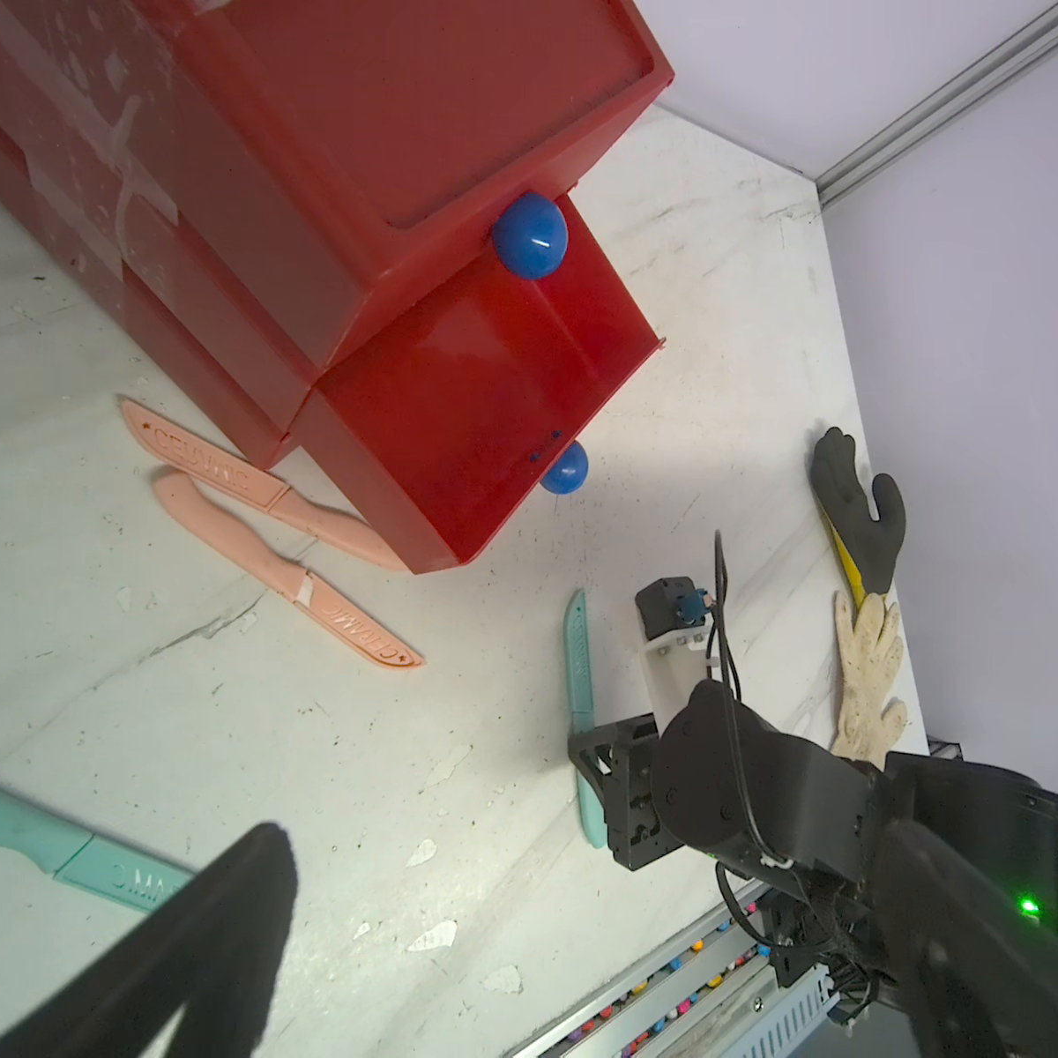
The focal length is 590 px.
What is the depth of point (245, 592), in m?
0.327
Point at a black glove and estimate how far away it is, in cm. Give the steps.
Position in the image: (868, 538)
Opposite edges: (832, 427), (891, 583)
Size in pixels = √((891 - 832)² + (583 - 427)²) = 167 px
Real size ≈ 18.6 cm
Depth = focal length × real size / size in pixels = 590 × 18.6 / 167 = 65.7 cm
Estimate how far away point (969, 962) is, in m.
0.074
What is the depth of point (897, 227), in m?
0.773
